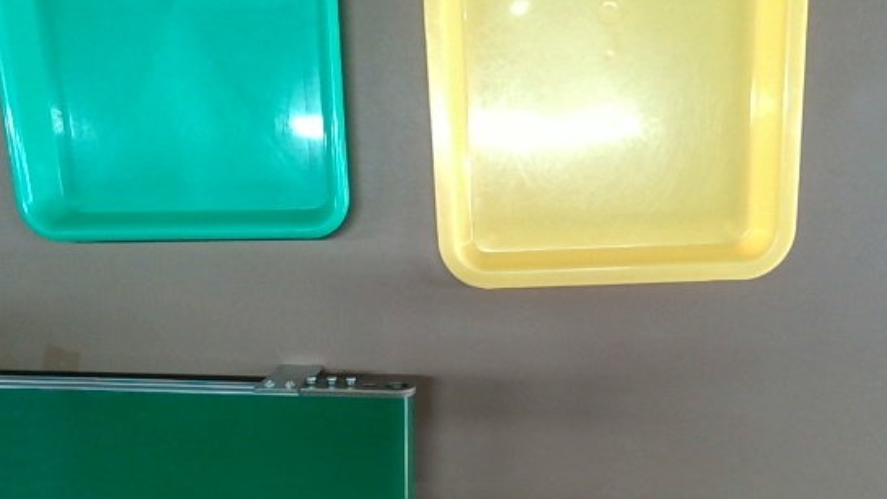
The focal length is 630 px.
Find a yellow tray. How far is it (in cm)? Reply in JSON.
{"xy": [616, 109], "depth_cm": 47.1}
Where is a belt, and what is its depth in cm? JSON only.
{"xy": [169, 475], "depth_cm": 46.5}
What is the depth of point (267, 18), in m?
0.462
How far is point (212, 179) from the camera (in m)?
0.486
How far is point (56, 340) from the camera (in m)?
0.517
